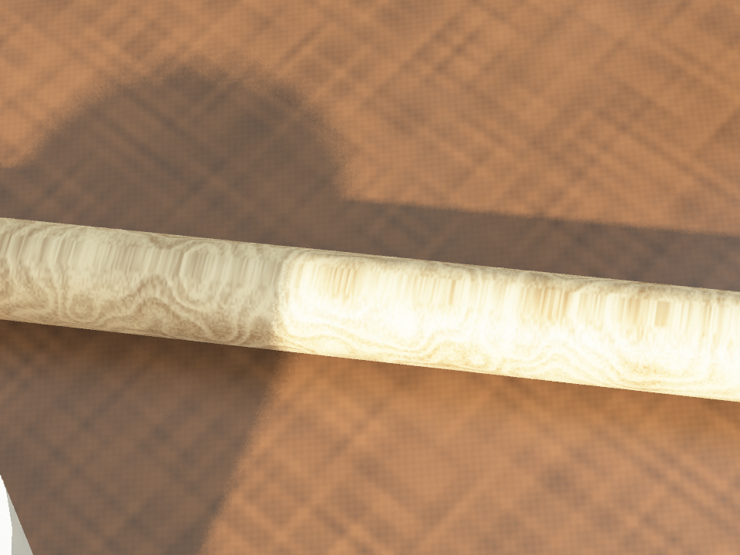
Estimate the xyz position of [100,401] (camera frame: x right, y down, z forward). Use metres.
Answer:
(-0.065, 0.030, 0.484)

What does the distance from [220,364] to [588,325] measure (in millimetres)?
93

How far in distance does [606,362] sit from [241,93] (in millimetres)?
133

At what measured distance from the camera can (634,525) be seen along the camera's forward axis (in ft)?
1.480

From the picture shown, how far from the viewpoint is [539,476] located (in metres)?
0.460

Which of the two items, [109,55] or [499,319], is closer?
[499,319]

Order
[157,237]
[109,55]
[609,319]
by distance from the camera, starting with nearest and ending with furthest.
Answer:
[609,319]
[157,237]
[109,55]

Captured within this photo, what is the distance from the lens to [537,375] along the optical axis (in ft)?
1.508

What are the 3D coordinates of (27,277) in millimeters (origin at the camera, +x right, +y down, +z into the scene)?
(-82, 0, 477)

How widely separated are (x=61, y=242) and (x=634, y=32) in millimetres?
158

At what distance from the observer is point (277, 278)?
1.528 feet

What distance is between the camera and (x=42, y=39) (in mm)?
543

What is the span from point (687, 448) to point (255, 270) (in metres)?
0.108

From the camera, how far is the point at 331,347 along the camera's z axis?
46.7cm

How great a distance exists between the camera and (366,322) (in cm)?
46.1

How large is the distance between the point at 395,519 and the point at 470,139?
0.346 ft

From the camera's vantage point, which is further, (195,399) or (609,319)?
(195,399)

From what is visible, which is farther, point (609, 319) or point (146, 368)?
point (146, 368)

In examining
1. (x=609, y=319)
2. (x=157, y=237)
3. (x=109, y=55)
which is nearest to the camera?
(x=609, y=319)

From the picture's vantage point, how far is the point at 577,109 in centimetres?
50.9

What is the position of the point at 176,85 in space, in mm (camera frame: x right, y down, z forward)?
(-51, -51, 529)

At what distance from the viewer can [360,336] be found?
46.2 cm

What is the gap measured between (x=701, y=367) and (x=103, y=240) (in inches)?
5.68
